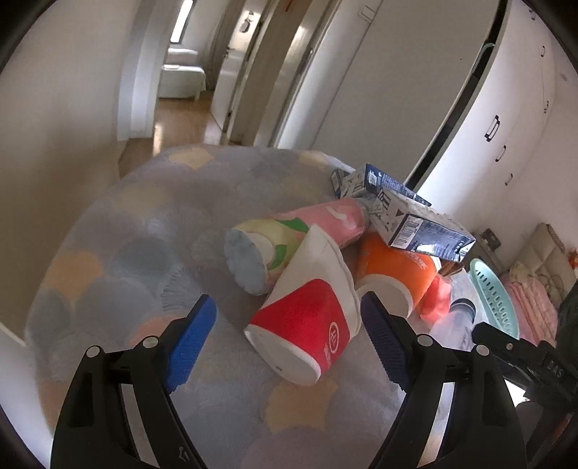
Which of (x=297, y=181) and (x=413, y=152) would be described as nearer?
(x=297, y=181)

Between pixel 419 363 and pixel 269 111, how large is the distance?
120.8 centimetres

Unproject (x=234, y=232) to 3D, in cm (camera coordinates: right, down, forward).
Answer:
(-3.6, -0.4, 14.1)

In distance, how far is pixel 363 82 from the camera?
73.4 cm

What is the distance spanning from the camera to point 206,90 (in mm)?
2966

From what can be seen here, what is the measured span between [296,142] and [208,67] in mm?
3676

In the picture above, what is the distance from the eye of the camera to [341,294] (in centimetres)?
14.2

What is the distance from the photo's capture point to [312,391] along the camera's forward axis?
4.95 inches

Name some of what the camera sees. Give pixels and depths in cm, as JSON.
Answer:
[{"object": "pink-green cup", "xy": [289, 238], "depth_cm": 14.1}, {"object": "blue milk carton", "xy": [412, 220], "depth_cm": 17.2}, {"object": "pastel cloth", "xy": [152, 231], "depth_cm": 16.0}, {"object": "orange bottle", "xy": [394, 271], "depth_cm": 16.8}]

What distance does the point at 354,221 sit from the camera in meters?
0.200

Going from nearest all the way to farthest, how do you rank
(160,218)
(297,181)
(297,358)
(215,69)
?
(297,358), (160,218), (297,181), (215,69)

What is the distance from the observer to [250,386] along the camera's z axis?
116mm

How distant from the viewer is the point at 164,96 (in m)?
2.473

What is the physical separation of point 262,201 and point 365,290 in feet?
0.459

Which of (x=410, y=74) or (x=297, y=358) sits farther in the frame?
(x=410, y=74)

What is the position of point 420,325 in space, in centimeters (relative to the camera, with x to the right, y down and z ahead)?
(14.4, 9.5, 19.9)

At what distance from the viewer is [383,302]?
0.159m

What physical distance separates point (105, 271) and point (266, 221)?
129 millimetres
